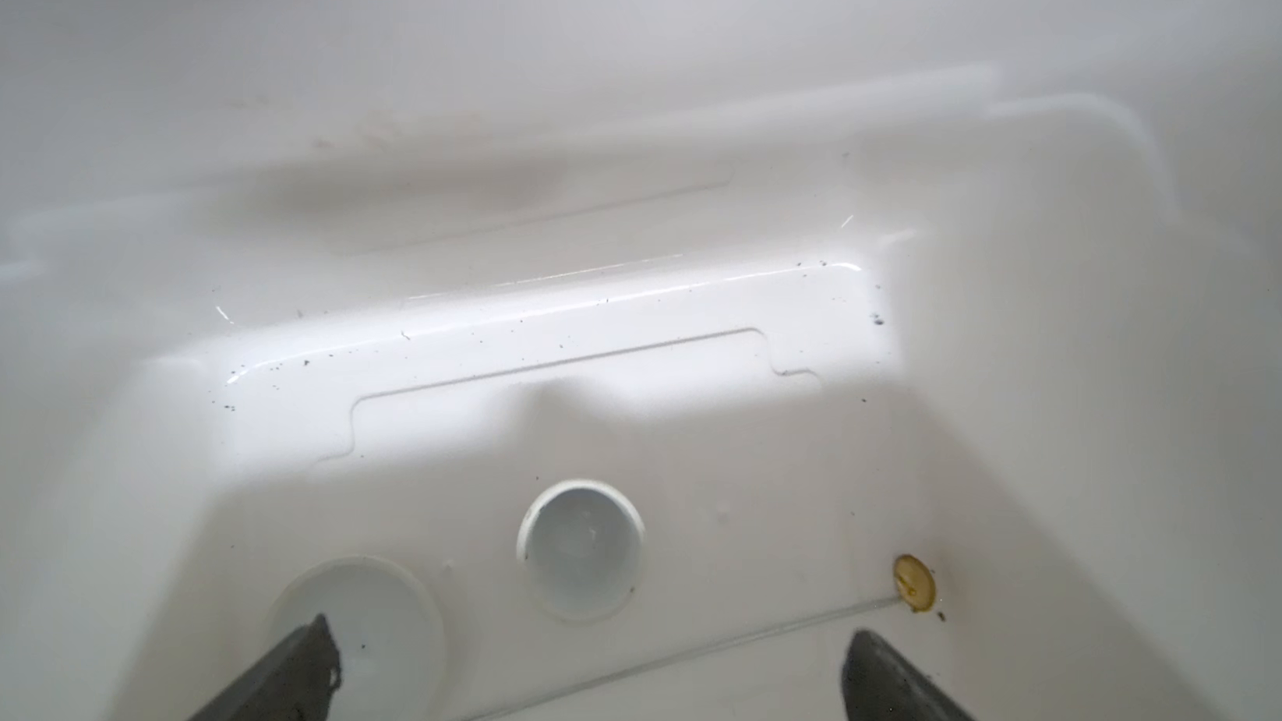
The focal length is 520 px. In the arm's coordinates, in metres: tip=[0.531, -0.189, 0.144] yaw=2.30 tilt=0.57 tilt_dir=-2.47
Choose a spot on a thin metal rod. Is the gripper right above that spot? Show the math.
Thin metal rod: at (890, 600)
Where the gripper would land: (569, 530)
Error right in the image: about 0.132 m
Error up in the image: about -0.028 m
Image right, in the arm's axes = (cos(yaw), sin(yaw)) = (cos(2.30), sin(2.30)) = (-0.666, 0.746)
Image up, in the arm's axes = (-sin(yaw), cos(yaw)) = (-0.746, -0.666)
Move = error right * image right + error up * image up = 0.132 * (-0.666, 0.746) + (-0.028) * (-0.746, -0.666) = (-0.067, 0.117) m
New position = tip + move = (0.531, -0.189) + (-0.067, 0.117) = (0.464, -0.072) m
Distance to move = sqrt((-0.067)^2 + 0.117^2) = 0.135 m
Lined up (within 0.02 m)? 0.135 >= 0.02, so no
